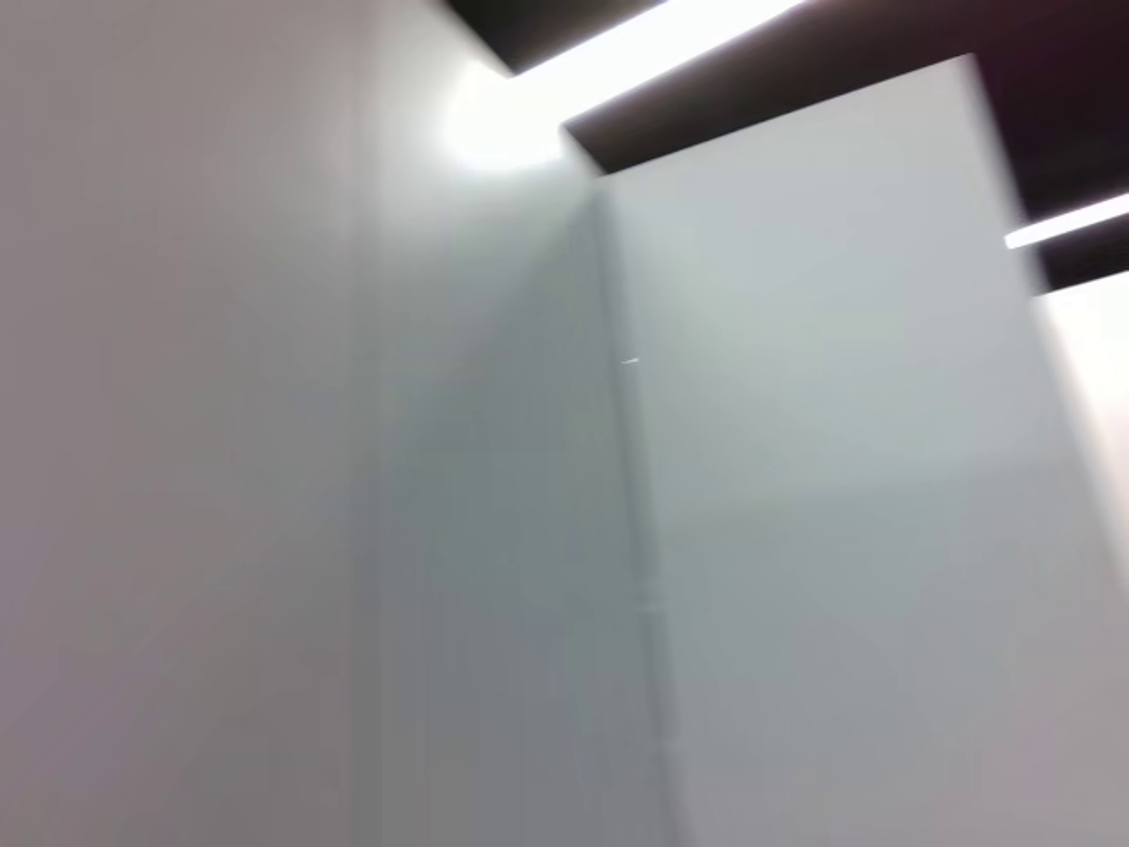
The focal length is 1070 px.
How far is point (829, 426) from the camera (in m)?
0.990
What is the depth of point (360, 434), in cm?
73.8
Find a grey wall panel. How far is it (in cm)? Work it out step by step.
Location: (794, 532)
Opposite edges: (640, 502), (1078, 448)
Span in pixels = √((1078 − 640)² + (502 − 448)²) = 441 px
Physical span ≈ 39.2 cm
Distance from the camera = focal length × physical span / span in pixels = 1070 × 39.2 / 441 = 95.1 cm
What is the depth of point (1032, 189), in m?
2.801
